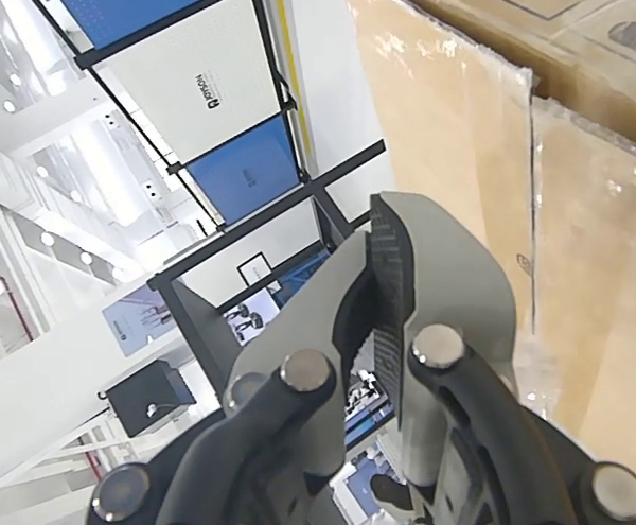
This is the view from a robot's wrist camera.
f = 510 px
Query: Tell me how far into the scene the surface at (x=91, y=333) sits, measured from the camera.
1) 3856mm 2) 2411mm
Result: 1)
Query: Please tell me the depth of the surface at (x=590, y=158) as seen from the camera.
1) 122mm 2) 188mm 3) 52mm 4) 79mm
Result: 1)
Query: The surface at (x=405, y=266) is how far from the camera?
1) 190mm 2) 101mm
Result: 2)
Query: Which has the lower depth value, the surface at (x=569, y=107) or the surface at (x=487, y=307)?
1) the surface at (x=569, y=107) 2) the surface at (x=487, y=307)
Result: 2)
